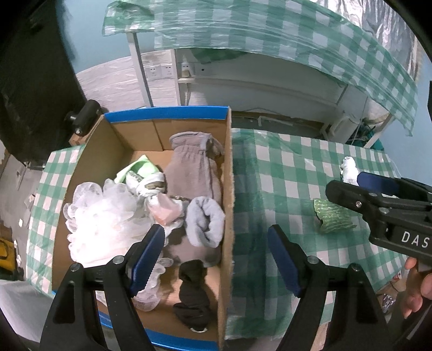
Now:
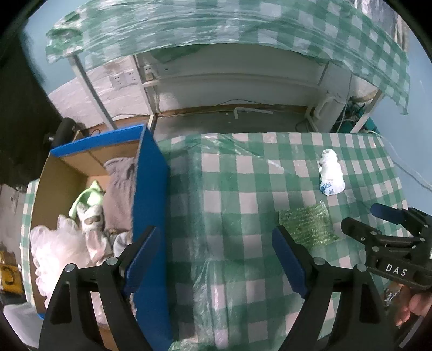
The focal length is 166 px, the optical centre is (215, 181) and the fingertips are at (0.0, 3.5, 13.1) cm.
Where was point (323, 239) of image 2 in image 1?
[346, 225]
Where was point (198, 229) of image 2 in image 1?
[255, 205]
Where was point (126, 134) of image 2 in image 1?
[201, 112]
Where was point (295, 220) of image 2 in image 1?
[326, 207]
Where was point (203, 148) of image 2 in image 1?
[256, 140]
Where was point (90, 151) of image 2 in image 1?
[154, 122]
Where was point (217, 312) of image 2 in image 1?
[270, 280]
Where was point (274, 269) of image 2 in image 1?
[311, 245]
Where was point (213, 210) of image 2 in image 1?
[267, 190]
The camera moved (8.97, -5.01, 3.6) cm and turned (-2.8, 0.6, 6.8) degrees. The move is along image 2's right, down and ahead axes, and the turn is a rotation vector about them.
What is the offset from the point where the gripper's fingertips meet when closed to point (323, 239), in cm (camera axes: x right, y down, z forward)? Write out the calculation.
Match in image 1: (346, 225)
Lens distortion: too large to triangulate
Depth by eye ≈ 21.5 cm
Right of the camera ≈ 17.6 cm
Down from the camera ≈ 9.4 cm
Offset = (right, down, depth) − fingertips = (17.6, 9.4, 21.5) − (0.0, 3.5, 13.1) = (17.6, 5.9, 8.4) cm
Between the fingers? no
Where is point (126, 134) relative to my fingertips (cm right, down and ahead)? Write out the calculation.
Match in image 1: (201, 112)
Lens distortion: too large to triangulate
Depth by eye ≈ 19.0 cm
Right of the camera ≈ -11.7 cm
Down from the camera ≈ -6.2 cm
Offset = (right, down, depth) − fingertips = (-11.7, -6.2, 19.0) − (0.0, 3.5, 13.1) = (-11.7, -9.7, 5.9) cm
Between the fingers? no
